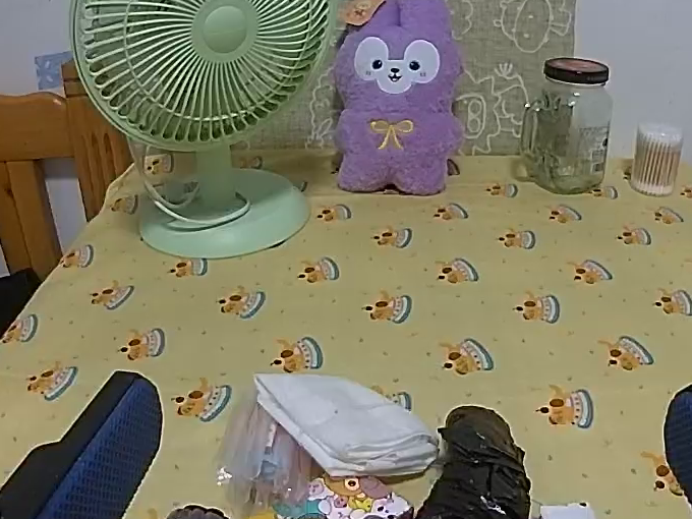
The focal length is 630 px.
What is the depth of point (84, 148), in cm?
71.1
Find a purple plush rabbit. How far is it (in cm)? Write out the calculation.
Pixel: (399, 102)
Edge pixels: (340, 94), (455, 93)
Apparent size = √((455 − 340)² + (94 − 93)²) = 115 px
Real size ≈ 12.4 cm
Distance from the camera = focal length × real size / apparent size = 630 × 12.4 / 115 = 67.9 cm
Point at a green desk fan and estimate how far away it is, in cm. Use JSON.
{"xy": [206, 61], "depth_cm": 43.4}
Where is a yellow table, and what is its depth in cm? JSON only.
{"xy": [506, 275], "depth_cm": 52.9}
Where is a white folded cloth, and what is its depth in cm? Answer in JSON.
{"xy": [348, 422], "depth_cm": 30.8}
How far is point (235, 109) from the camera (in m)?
0.475
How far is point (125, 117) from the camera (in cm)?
44.1
